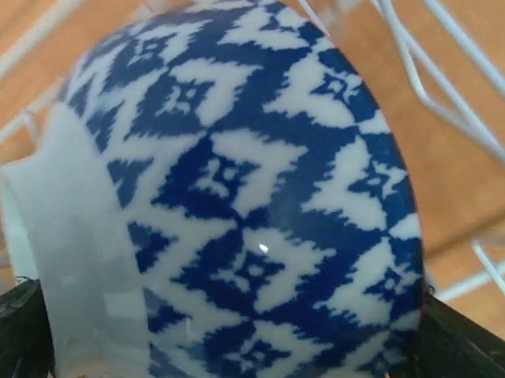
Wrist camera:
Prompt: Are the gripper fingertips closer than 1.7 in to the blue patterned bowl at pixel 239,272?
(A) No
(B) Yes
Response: (B) Yes

